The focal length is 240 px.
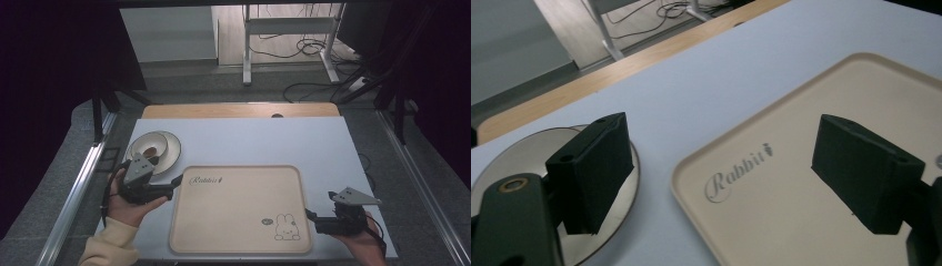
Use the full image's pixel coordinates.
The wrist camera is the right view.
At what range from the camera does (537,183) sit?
0.218 ft

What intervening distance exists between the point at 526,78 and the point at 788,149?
1735mm

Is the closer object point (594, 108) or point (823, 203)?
point (823, 203)

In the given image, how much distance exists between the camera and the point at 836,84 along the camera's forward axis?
356 mm

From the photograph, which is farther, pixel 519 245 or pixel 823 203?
pixel 823 203

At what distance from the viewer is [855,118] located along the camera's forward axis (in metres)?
0.313

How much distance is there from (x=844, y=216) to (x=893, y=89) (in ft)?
0.721

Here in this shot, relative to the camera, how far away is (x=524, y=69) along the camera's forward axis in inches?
57.03

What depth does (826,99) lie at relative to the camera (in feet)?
1.116

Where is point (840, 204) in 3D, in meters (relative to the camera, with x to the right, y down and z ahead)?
(0.137, 0.073, 0.246)

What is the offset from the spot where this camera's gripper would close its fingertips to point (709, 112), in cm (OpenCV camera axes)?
(-0.1, -2.6, 24.6)

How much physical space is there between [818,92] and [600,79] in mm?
391

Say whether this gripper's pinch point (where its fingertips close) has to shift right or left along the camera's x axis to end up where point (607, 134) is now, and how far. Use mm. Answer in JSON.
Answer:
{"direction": "left", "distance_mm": 40}

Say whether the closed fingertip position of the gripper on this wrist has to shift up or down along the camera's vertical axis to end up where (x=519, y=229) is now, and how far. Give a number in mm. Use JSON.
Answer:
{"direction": "down", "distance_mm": 26}

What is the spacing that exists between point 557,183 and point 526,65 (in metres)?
1.775

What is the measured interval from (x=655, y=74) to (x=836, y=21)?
37.1 cm

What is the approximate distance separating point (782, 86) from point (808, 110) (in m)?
0.064

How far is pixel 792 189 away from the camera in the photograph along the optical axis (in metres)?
0.261

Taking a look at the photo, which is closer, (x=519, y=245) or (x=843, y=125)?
(x=519, y=245)

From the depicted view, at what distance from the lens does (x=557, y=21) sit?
2215mm

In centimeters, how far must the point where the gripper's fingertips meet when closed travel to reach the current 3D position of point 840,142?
4.9

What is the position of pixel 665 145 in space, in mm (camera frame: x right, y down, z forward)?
(-54, 17, 322)

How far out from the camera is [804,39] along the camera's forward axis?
44.6cm

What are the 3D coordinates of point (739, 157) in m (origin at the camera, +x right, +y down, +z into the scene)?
(0.040, 0.029, 0.295)

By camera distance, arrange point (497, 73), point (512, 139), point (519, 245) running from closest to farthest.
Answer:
point (519, 245) < point (512, 139) < point (497, 73)

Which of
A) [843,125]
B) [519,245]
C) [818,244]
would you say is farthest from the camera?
[818,244]

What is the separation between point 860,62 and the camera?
0.382m
